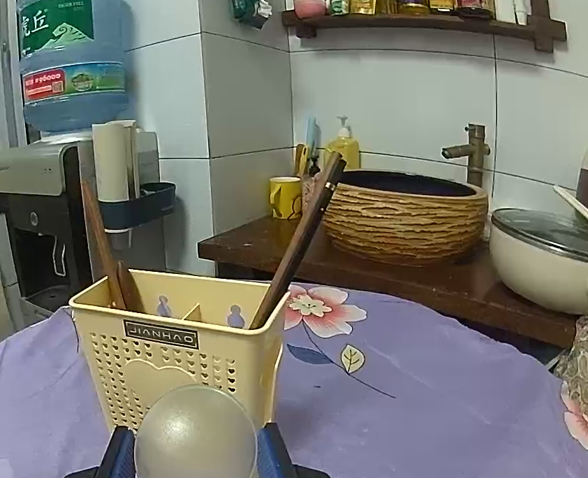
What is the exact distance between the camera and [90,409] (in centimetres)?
36.9

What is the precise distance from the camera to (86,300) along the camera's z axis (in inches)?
10.99

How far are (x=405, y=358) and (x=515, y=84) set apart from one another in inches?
33.56

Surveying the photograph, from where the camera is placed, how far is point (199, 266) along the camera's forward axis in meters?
1.06

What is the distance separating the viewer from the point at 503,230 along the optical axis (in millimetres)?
690

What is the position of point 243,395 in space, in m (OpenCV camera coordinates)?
(-0.030, 0.096, 0.251)

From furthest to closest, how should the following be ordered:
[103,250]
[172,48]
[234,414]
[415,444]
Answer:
[172,48] > [415,444] > [103,250] > [234,414]

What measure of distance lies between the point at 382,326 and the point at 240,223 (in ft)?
2.00

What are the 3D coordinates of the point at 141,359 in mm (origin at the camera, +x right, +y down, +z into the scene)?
(-99, 78, 260)

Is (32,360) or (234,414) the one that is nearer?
(234,414)

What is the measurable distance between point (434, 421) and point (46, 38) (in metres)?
1.00

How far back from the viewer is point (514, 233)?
66.3 centimetres

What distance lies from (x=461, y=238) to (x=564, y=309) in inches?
9.63

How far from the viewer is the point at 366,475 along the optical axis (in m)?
0.31

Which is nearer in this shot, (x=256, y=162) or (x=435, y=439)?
(x=435, y=439)

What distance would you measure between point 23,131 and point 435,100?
44.16 inches

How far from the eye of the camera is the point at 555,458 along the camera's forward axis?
311 millimetres

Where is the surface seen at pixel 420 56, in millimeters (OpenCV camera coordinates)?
(358, -499, 1061)

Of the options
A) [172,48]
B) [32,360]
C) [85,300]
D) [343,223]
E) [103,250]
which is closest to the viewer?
[85,300]

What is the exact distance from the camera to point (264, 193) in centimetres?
117.7

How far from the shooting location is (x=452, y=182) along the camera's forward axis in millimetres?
1000

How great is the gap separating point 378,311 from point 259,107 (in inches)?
27.90

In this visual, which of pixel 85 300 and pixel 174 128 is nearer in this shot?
pixel 85 300
